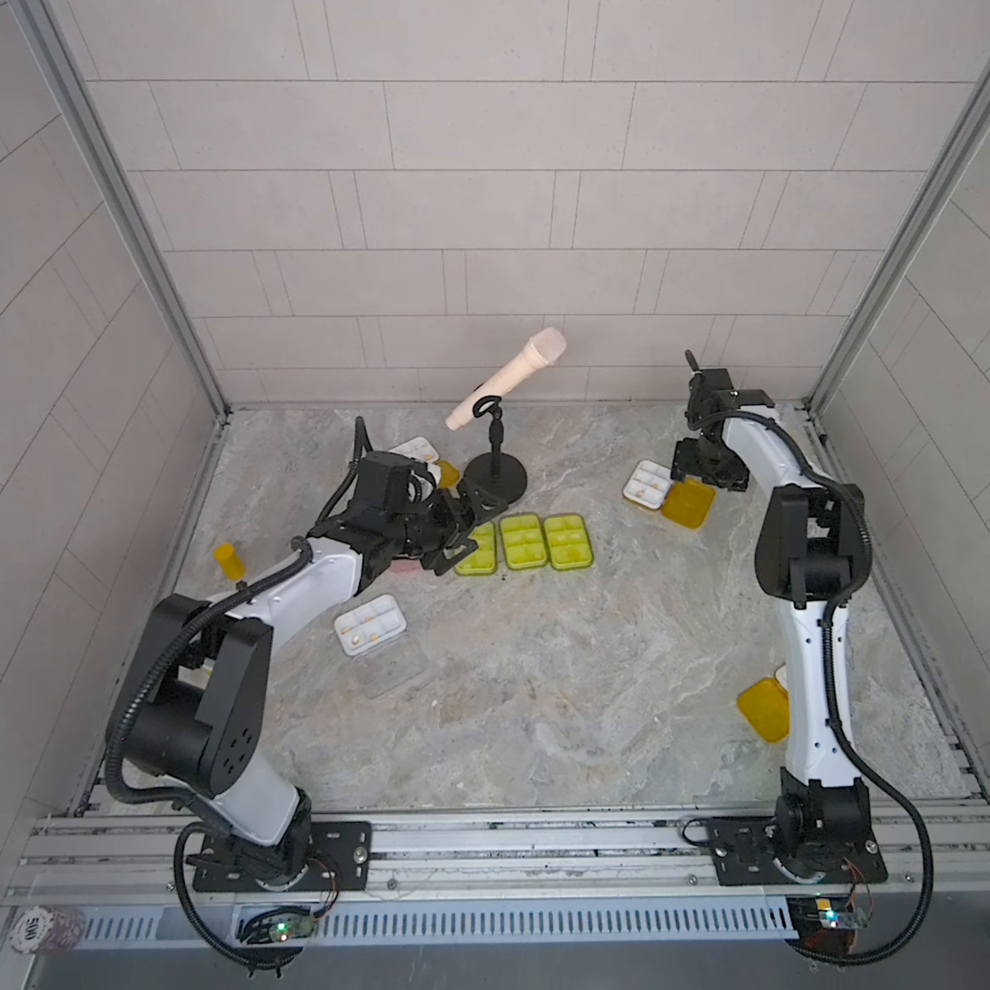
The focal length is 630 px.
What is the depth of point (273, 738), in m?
0.828
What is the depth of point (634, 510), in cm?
106.8
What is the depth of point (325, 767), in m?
0.812
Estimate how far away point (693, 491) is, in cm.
109.2
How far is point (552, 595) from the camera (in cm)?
96.4
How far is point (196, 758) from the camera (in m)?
0.443
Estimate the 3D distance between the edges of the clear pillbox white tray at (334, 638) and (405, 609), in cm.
10.8
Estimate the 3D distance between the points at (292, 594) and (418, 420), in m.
0.692
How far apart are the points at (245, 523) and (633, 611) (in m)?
0.644
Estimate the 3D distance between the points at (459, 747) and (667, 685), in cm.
30.0
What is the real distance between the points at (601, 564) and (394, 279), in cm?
58.3
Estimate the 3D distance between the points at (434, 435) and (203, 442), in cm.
44.8
